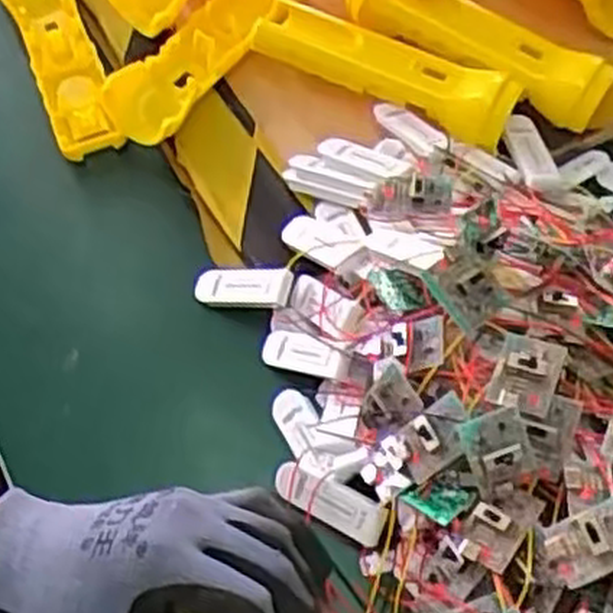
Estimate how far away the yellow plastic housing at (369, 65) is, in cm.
58.1
